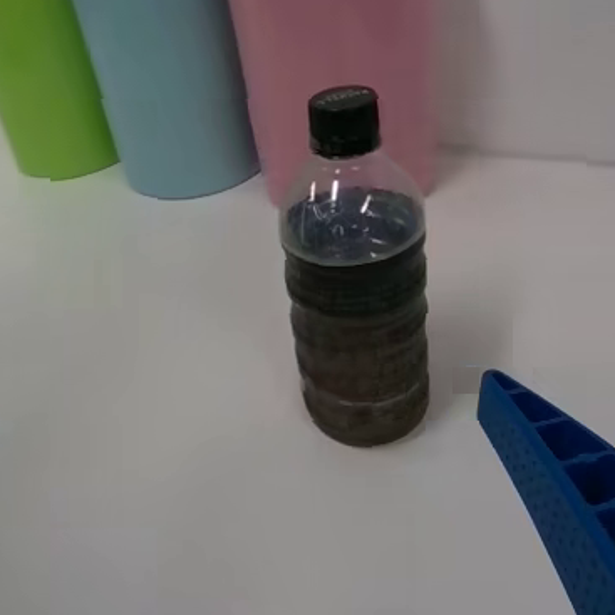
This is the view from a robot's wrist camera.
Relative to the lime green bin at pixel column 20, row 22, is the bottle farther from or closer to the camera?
Closer
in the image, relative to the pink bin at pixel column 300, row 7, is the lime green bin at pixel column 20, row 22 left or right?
Left
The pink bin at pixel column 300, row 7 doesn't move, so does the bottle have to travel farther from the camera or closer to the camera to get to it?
Farther
